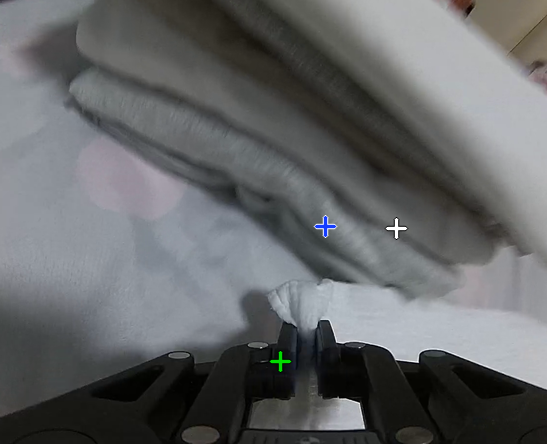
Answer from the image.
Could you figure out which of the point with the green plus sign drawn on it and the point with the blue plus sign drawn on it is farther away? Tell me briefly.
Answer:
The point with the blue plus sign drawn on it, it's more distant.
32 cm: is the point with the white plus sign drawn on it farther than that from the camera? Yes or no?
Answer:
No.
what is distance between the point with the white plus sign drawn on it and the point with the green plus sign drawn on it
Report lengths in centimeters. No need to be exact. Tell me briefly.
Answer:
Around 9 cm, point to point.
